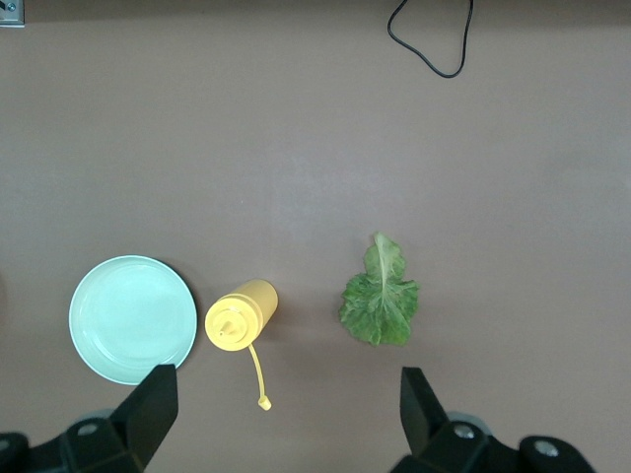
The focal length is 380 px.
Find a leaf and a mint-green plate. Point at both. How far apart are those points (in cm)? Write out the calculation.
Leaf: at (380, 305), depth ≈ 57.5 cm
Mint-green plate: at (132, 319), depth ≈ 59.5 cm
Offset across the image ≈ 38.5 cm
Depth offset = 59.5 − 57.5 = 2.0 cm
Distance = √(offset across the image² + depth offset²) = √(38.5² + 2.0²) = 38.6 cm
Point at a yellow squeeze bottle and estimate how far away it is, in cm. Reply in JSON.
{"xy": [238, 317], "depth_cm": 42.5}
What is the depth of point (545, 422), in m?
0.585
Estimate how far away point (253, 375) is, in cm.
59.9
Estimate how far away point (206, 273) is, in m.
0.599
